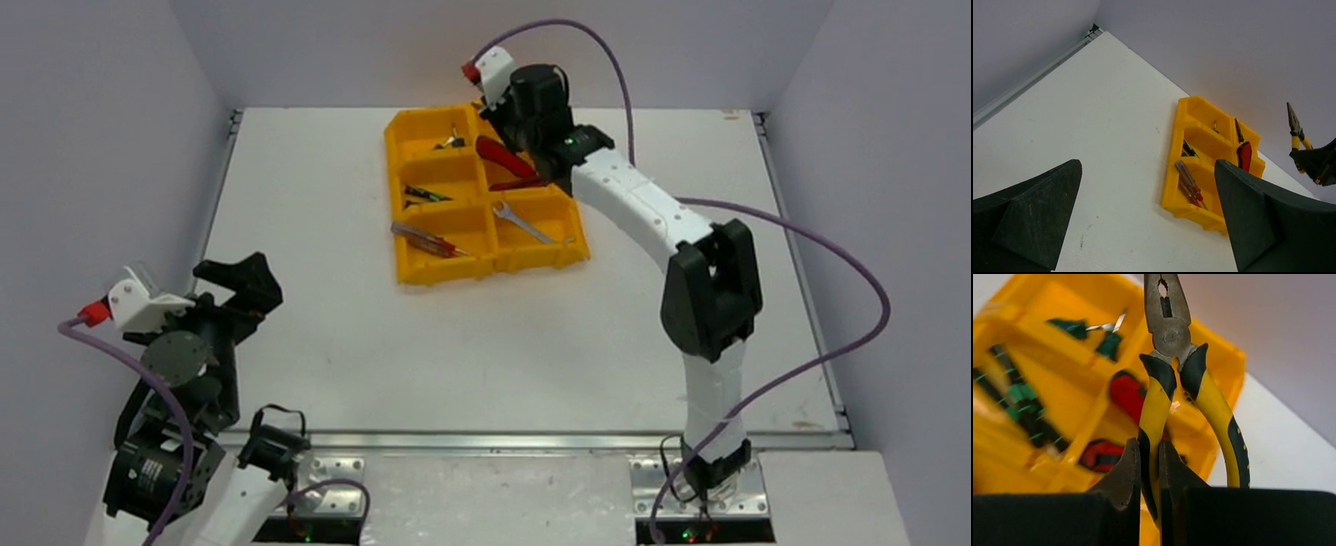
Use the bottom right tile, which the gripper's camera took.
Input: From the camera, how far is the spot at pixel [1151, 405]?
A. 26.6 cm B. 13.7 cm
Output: B. 13.7 cm
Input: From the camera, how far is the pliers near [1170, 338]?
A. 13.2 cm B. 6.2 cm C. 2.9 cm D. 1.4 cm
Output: A. 13.2 cm
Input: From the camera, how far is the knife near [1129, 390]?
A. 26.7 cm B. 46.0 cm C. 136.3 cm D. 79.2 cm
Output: A. 26.7 cm
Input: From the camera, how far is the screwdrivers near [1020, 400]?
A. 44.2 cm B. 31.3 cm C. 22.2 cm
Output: B. 31.3 cm
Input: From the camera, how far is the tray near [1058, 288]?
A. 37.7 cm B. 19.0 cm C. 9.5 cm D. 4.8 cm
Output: A. 37.7 cm
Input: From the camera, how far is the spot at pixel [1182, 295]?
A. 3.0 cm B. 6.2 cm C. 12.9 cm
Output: C. 12.9 cm
